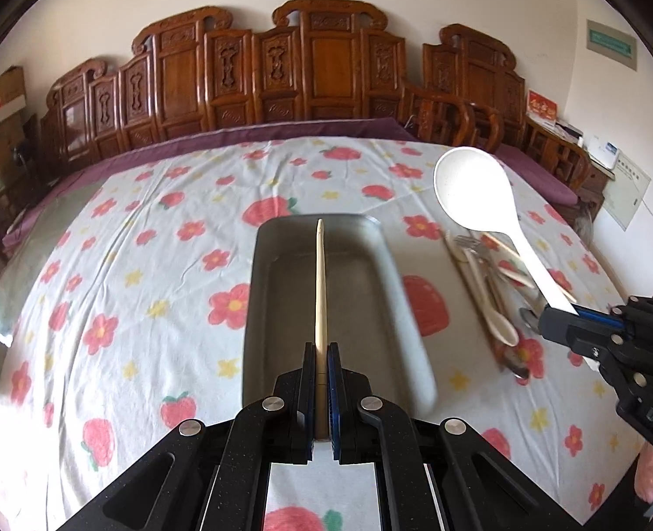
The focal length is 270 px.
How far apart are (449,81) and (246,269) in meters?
1.39

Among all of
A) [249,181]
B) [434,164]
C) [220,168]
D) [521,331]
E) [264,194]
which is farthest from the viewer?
[434,164]

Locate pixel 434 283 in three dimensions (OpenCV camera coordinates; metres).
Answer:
(0.120, 0.019, 0.282)

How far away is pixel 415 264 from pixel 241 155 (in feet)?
1.40

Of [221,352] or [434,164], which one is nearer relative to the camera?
[221,352]

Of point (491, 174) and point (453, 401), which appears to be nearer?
point (491, 174)

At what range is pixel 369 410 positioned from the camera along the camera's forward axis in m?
0.07

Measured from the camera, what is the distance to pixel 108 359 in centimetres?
19.6

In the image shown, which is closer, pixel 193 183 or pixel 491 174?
pixel 491 174

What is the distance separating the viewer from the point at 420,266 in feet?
0.98

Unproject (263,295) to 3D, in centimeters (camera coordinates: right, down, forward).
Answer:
(-6.0, 2.9, 25.2)

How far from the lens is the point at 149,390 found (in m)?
0.18

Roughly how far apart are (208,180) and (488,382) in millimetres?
511

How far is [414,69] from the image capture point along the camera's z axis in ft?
3.34

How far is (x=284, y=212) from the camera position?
1.204 feet

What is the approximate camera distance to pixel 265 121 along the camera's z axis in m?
1.08

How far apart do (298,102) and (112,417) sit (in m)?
1.25

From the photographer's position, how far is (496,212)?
0.14 metres

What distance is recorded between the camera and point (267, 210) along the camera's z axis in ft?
1.21

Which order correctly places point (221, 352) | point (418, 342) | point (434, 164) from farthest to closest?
point (434, 164) → point (221, 352) → point (418, 342)

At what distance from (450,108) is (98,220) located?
41.89 inches

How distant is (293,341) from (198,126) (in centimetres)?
121.6

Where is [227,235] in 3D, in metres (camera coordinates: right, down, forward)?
(-0.127, -0.040, 0.330)
